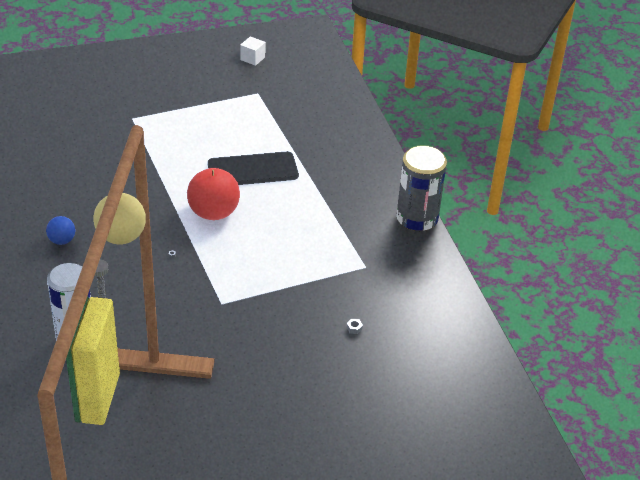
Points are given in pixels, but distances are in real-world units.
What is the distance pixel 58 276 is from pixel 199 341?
0.224 metres

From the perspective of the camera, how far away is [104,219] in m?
1.251

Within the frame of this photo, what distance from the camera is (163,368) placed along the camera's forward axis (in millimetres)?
1628

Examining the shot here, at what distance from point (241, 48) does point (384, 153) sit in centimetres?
36.2

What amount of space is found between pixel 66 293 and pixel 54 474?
44.7 cm

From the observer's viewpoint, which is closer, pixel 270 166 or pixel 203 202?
pixel 203 202

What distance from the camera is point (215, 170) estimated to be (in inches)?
72.61

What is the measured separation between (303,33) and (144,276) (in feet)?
2.913

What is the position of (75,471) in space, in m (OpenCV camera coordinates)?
(-0.306, 0.290, 1.511)

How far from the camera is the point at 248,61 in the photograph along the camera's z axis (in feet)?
7.192

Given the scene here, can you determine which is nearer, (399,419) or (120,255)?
(399,419)

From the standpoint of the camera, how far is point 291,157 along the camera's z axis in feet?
6.499

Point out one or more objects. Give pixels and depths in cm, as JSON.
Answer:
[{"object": "sponge", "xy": [93, 362], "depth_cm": 114.9}, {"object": "ball", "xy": [124, 220], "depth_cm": 130.1}]

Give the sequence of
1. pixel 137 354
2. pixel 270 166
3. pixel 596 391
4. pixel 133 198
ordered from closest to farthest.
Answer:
pixel 133 198
pixel 137 354
pixel 270 166
pixel 596 391

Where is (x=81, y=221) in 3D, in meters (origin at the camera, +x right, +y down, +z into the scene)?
(-0.367, -0.028, 1.857)

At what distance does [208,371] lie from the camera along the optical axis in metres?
1.627

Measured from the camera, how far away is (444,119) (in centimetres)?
315.9

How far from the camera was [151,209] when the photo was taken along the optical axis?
188.5cm
